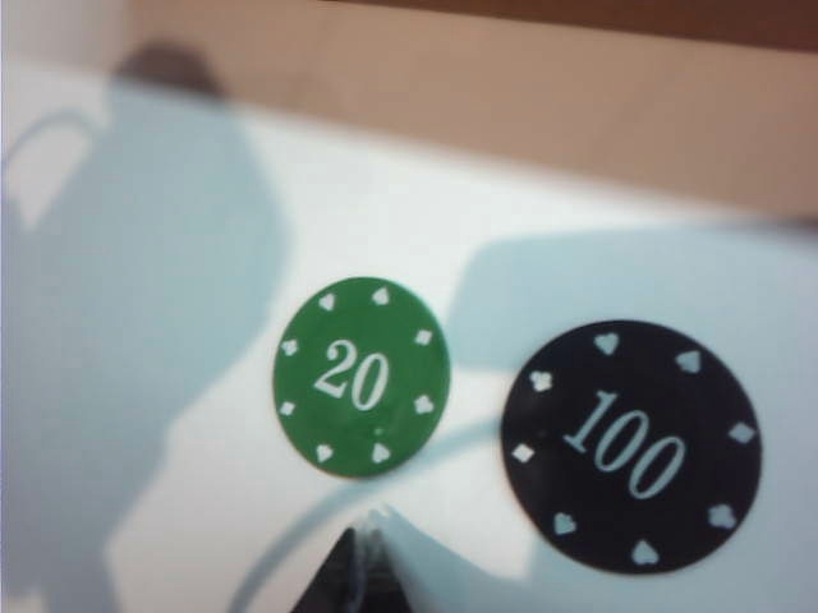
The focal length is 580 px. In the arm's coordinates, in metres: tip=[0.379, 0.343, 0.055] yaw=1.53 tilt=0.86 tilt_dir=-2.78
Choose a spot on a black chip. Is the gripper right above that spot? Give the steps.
Black chip: at (629, 442)
Spot straight below the gripper: (394, 521)
Offset right in the picture ≈ 0.041 m
Offset up in the picture ≈ 0.016 m
Picture right, in the arm's axes = (cos(yaw), sin(yaw)) = (cos(1.53), sin(1.53)) = (0.041, 0.999)
Picture up, in the arm's axes = (-sin(yaw), cos(yaw)) = (-0.999, 0.041)
Move = offset right * picture right + offset up * picture up = 0.041 * (0.041, 0.999) + 0.016 * (-0.999, 0.041) = (-0.014, 0.042) m
Goal = tip + move = (0.379, 0.343) + (-0.014, 0.042) = (0.365, 0.385) m
Length of the move = sqrt((-0.014)^2 + 0.042^2) = 0.044 m
Lined up (within 0.02 m)? 0.044 >= 0.02, so no
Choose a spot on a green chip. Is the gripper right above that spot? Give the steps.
Green chip: at (361, 376)
Spot straight below the gripper: (394, 521)
Offset right in the picture ≈ -0.007 m
Offset up in the picture ≈ 0.027 m
Picture right, in the arm's axes = (cos(yaw), sin(yaw)) = (cos(1.53), sin(1.53)) = (0.041, 0.999)
Picture up, in the arm's axes = (-sin(yaw), cos(yaw)) = (-0.999, 0.041)
Move = offset right * picture right + offset up * picture up = -0.007 * (0.041, 0.999) + 0.027 * (-0.999, 0.041) = (-0.027, -0.006) m
Goal = tip + move = (0.379, 0.343) + (-0.027, -0.006) = (0.352, 0.337) m
Length of the move = sqrt((-0.027)^2 + (-0.006)^2) = 0.028 m
Lined up (within 0.02 m)? 0.028 >= 0.02, so no
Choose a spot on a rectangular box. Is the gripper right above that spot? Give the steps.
Rectangular box: at (511, 90)
Spot straight below the gripper: (394, 521)
Offset right in the picture ≈ 0.024 m
Offset up in the picture ≈ 0.080 m
Picture right, in the arm's axes = (cos(yaw), sin(yaw)) = (cos(1.53), sin(1.53)) = (0.041, 0.999)
Picture up, in the arm's axes = (-sin(yaw), cos(yaw)) = (-0.999, 0.041)
Move = offset right * picture right + offset up * picture up = 0.024 * (0.041, 0.999) + 0.080 * (-0.999, 0.041) = (-0.079, 0.027) m
Goal = tip + move = (0.379, 0.343) + (-0.079, 0.027) = (0.300, 0.370) m
Length of the move = sqrt((-0.079)^2 + 0.027^2) = 0.083 m
Lined up (within 0.02 m)? 0.083 >= 0.02, so no
